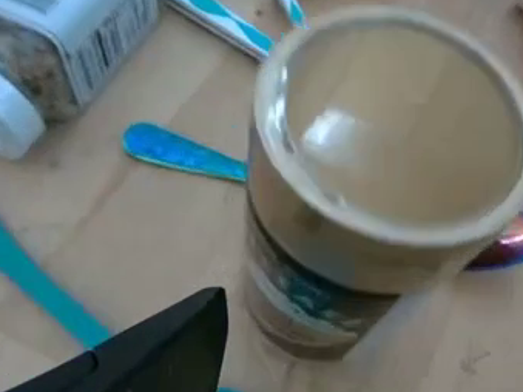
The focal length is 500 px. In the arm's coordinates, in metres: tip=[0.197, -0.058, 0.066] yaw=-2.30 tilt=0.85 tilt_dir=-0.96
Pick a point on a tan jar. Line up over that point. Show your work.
Tan jar: pixel (386, 195)
Going straight down, the gripper lands at: (380, 300)
Gap right in the image ≈ -0.009 m
Gap up in the image ≈ 0.010 m
Image right, in the arm's axes = (cos(yaw), sin(yaw)) = (cos(-2.30), sin(-2.30)) = (-0.666, -0.746)
Image up, in the arm's axes = (-sin(yaw), cos(yaw)) = (0.746, -0.666)
Move = gap right × image right + gap up × image up = -0.009 × (-0.666, -0.746) + 0.010 × (0.746, -0.666) = (0.013, 0.000) m
New position = tip + move = (0.197, -0.058) + (0.013, 0.000) = (0.210, -0.058) m
Distance to move = √(0.013² + 0.000²) = 0.013 m
Lined up already (within 0.02 m)? 0.013 < 0.02, so yes
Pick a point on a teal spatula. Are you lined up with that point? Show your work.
Teal spatula: pixel (6, 264)
Going straight down, the gripper lands at: (380, 300)
Gap right in the image ≈ -0.106 m
Gap up in the image ≈ 0.030 m
Image right, in the arm's axes = (cos(yaw), sin(yaw)) = (cos(-2.30), sin(-2.30)) = (-0.666, -0.746)
Image up, in the arm's axes = (-sin(yaw), cos(yaw)) = (0.746, -0.666)
Move = gap right × image right + gap up × image up = -0.106 × (-0.666, -0.746) + 0.030 × (0.746, -0.666) = (0.093, 0.059) m
New position = tip + move = (0.197, -0.058) + (0.093, 0.059) = (0.290, 0.001) m
Distance to move = √(0.093² + 0.059²) = 0.110 m
Lined up (within 0.02 m)? 0.110 ≥ 0.02, so no
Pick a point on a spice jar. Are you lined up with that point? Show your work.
Spice jar: pixel (13, 23)
Going straight down, the gripper lands at: (380, 300)
Gap right in the image ≈ -0.112 m
Gap up in the image ≈ 0.103 m
Image right, in the arm's axes = (cos(yaw), sin(yaw)) = (cos(-2.30), sin(-2.30)) = (-0.666, -0.746)
Image up, in the arm's axes = (-sin(yaw), cos(yaw)) = (0.746, -0.666)
Move = gap right × image right + gap up × image up = -0.112 × (-0.666, -0.746) + 0.103 × (0.746, -0.666) = (0.151, 0.015) m
New position = tip + move = (0.197, -0.058) + (0.151, 0.015) = (0.348, -0.043) m
Distance to move = √(0.151² + 0.015²) = 0.152 m
Lined up (within 0.02 m)? 0.152 ≥ 0.02, so no
